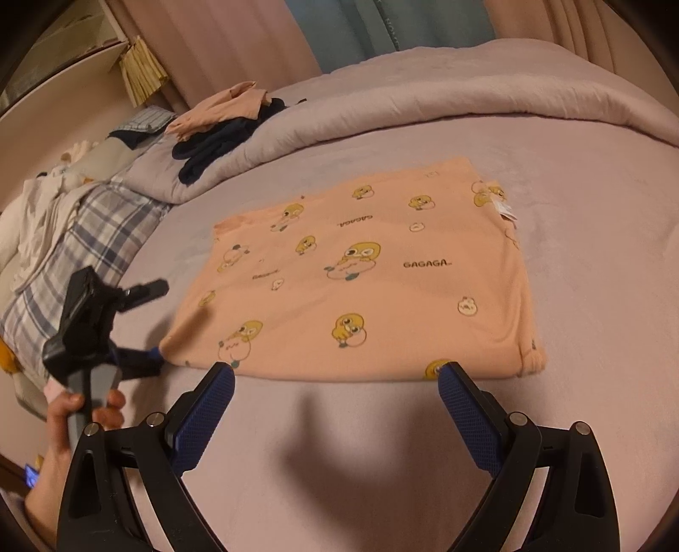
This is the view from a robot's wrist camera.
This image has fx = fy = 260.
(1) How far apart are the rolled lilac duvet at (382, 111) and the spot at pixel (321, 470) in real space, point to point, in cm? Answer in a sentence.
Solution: It comes to 40.4 cm.
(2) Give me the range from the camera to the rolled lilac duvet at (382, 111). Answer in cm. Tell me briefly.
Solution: Looks like 30.2 cm.
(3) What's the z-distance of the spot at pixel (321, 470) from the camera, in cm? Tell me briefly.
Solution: Maybe 10.7 cm.
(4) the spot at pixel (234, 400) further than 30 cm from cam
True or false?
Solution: false
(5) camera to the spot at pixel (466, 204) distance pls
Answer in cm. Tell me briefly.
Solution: Somewhere near 17.2 cm.
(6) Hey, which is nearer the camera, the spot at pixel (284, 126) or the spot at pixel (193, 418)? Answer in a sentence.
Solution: That's the spot at pixel (193, 418).
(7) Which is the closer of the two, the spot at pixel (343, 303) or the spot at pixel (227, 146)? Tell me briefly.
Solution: Closer: the spot at pixel (343, 303)
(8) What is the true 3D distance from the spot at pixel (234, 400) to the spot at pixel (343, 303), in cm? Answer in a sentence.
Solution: I'd say 9.7 cm.
